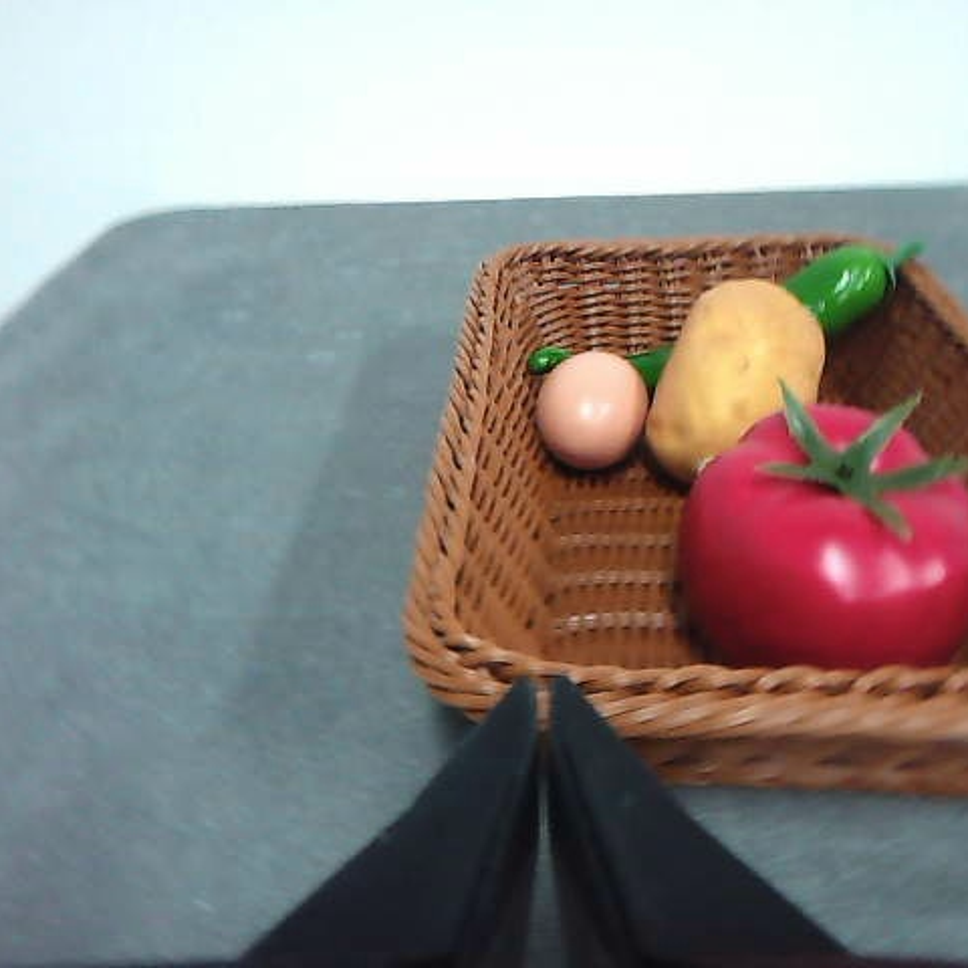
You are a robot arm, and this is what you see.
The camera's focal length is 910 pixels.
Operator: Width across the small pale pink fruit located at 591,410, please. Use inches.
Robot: Somewhere near 1.6 inches.
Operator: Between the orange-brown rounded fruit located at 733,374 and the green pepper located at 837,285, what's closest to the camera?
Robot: The orange-brown rounded fruit, it seems.
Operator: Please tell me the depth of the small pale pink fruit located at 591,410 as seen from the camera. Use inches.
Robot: The camera is 13.3 inches from the small pale pink fruit located at 591,410.
